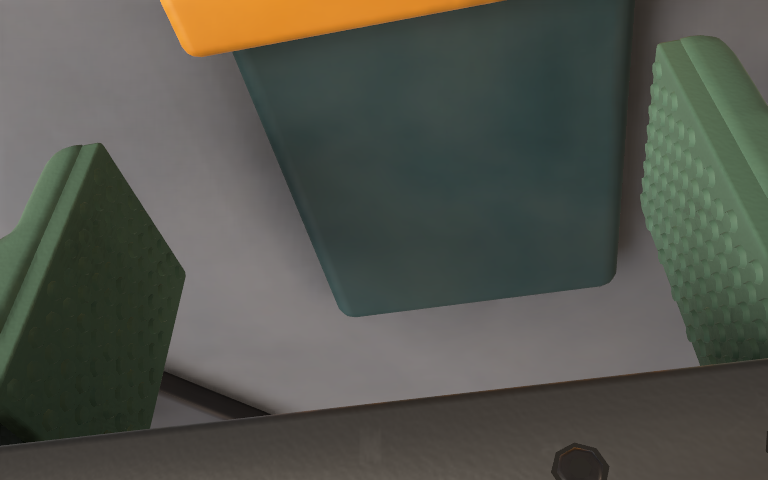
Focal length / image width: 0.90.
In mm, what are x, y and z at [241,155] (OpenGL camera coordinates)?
(-33, 19, -159)

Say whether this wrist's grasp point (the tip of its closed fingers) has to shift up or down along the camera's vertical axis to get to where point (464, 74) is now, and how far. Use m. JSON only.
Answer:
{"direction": "up", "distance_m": 0.019}

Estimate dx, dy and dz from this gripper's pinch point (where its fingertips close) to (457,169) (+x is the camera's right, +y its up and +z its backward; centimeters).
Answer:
(1.6, 0.3, -1.9)

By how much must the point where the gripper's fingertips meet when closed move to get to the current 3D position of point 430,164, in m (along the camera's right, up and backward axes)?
(0.010, 0.004, -0.018)

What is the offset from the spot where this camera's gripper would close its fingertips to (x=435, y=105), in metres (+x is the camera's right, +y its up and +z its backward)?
(0.010, 0.014, -0.006)

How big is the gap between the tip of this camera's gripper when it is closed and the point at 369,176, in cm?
2.0

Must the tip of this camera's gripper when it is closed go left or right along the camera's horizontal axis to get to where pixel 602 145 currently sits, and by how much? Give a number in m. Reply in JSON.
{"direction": "right", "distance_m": 0.045}

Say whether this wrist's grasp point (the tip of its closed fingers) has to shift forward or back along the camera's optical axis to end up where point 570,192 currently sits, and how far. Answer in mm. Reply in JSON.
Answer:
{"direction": "forward", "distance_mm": 24}

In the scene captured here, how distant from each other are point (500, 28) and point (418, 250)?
6.1 centimetres

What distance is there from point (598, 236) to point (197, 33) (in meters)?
0.10

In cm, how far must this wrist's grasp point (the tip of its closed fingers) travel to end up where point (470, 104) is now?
2.3

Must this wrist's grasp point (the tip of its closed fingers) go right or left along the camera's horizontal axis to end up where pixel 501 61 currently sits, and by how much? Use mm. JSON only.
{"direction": "right", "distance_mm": 22}

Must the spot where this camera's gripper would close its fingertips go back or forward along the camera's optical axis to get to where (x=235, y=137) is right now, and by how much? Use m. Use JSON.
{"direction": "forward", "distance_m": 0.025}

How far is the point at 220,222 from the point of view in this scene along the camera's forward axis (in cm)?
17.6

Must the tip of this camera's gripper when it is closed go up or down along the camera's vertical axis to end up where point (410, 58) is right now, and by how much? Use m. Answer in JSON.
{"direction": "up", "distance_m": 0.021}

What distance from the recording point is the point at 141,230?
134 mm

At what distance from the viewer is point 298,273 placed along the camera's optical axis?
19.1cm

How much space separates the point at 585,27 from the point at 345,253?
76 mm

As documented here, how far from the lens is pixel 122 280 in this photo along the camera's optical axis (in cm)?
12.3

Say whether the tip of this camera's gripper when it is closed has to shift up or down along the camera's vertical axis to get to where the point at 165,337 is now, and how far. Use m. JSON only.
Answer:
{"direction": "down", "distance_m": 0.031}
